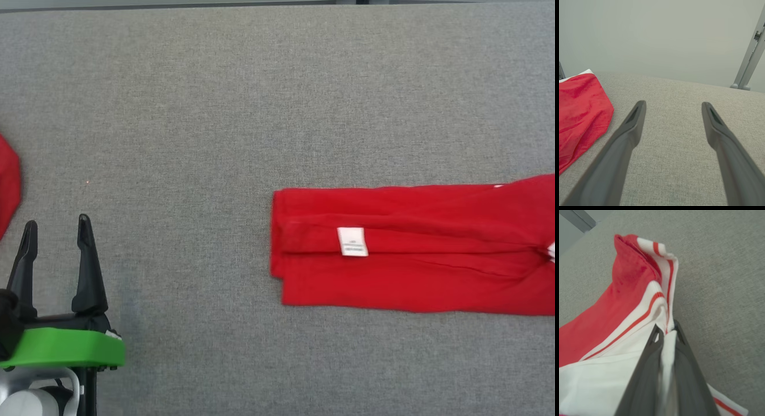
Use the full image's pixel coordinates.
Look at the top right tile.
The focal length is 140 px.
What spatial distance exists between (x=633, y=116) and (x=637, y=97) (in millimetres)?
230

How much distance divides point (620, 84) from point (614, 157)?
12.47 inches

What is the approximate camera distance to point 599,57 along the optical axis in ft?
2.35

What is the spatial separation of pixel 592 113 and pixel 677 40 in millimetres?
521

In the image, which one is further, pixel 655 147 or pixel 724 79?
pixel 724 79

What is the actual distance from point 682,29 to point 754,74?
1.358 ft

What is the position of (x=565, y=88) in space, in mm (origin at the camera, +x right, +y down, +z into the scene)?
(-166, -26, 245)

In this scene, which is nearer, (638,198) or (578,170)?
(638,198)

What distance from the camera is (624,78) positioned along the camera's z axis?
39.8 centimetres

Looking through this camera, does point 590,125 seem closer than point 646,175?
No

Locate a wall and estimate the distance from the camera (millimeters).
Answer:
[658,37], 617 millimeters

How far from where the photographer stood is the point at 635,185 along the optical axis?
0.575 ft

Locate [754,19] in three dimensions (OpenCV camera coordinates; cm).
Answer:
(37.4, -33.7, 51.8)

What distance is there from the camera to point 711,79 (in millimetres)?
699

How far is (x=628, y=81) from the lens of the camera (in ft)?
1.25

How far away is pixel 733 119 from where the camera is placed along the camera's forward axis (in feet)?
0.90

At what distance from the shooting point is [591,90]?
0.27 metres
